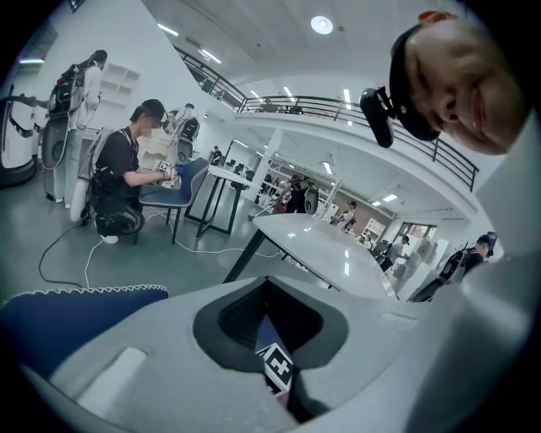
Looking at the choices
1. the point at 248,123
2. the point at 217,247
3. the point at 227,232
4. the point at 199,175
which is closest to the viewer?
the point at 199,175

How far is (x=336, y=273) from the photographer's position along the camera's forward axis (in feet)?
1.144

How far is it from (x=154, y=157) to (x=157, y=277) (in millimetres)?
2555

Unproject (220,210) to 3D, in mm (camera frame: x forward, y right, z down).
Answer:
(2439, -939, -90)

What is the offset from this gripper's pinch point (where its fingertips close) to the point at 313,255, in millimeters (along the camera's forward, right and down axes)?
(291, 144, 84)

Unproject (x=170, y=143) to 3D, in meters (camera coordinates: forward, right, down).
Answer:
(2.055, -2.011, -1.480)

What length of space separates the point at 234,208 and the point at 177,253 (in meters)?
0.830

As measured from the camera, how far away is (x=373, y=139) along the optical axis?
206.3 centimetres

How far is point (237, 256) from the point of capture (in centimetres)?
137.8

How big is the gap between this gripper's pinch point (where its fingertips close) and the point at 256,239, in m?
0.415

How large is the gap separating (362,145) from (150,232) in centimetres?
397.3

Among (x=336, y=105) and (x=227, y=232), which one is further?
(x=336, y=105)

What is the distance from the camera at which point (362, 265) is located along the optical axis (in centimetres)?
52.7

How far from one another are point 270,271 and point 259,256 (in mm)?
249

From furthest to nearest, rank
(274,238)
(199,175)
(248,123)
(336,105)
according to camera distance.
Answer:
1. (248,123)
2. (336,105)
3. (199,175)
4. (274,238)

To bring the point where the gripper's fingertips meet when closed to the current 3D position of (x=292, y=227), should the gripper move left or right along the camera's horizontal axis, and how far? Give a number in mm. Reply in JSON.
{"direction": "right", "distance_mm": 108}

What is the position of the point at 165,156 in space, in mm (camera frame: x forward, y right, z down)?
(2131, -2164, -1245)

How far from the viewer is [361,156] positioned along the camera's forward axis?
8.862 feet

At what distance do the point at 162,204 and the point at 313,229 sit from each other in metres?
1.106

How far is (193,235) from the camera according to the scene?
1.334 meters

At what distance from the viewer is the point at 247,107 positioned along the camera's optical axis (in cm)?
442.1

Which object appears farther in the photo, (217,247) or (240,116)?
(240,116)

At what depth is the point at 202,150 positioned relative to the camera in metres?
4.951

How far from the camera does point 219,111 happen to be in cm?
393.6

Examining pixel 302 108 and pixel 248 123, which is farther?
pixel 248 123

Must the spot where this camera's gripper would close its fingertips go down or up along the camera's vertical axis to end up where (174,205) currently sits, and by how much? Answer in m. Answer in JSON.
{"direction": "up", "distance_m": 0.132}

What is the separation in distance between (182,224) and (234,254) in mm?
762
